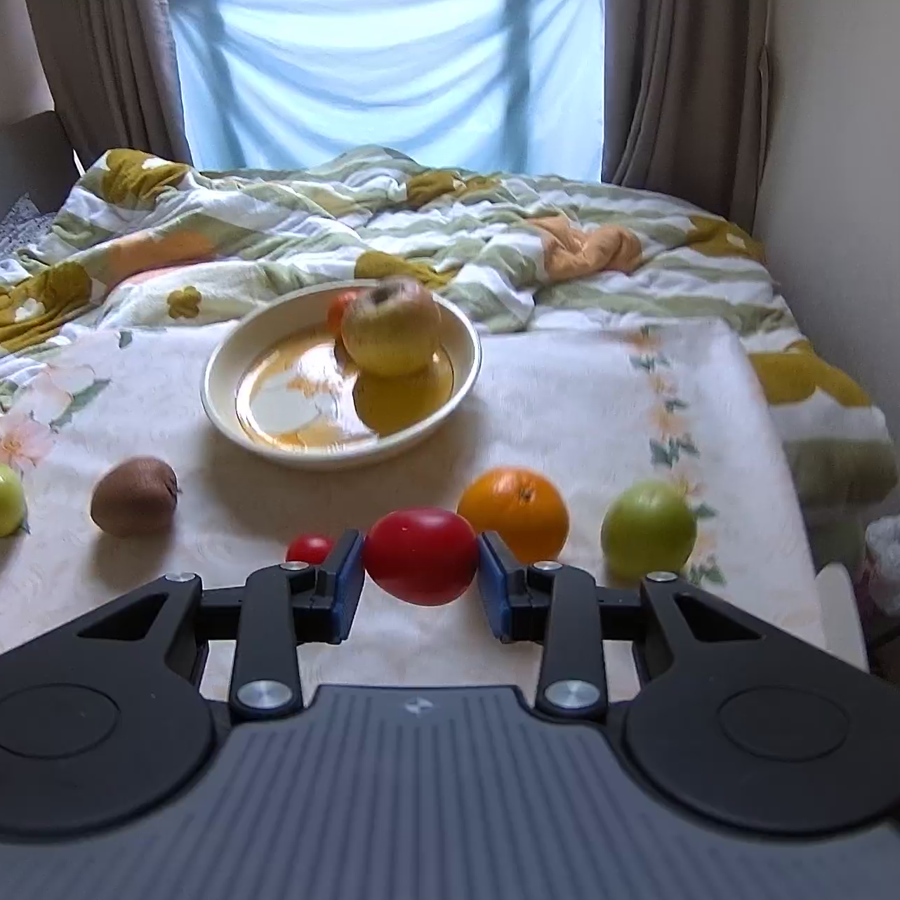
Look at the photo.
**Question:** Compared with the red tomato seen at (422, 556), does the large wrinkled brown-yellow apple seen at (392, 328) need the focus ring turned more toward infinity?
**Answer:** yes

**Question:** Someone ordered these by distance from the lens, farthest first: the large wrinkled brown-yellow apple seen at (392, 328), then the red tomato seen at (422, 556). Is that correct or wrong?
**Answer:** correct

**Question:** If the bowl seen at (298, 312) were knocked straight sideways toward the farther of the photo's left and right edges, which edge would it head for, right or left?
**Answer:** right

